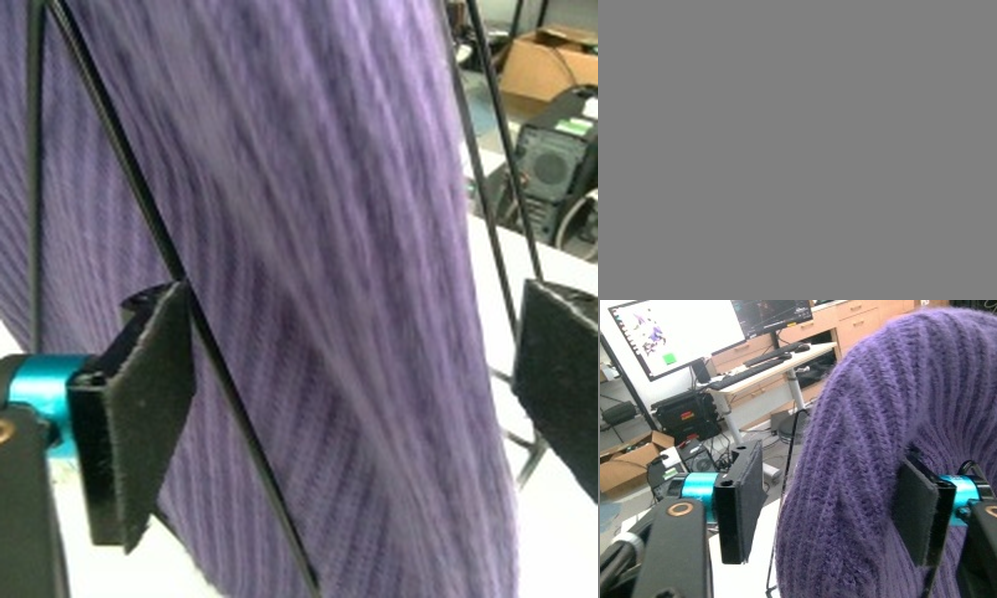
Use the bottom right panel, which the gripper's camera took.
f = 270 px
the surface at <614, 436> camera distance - 271.1 centimetres
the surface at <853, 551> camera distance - 10.7 centimetres
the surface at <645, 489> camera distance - 215.1 centimetres
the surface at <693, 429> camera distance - 266.9 centimetres
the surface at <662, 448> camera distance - 223.6 centimetres
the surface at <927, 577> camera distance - 10.2 centimetres
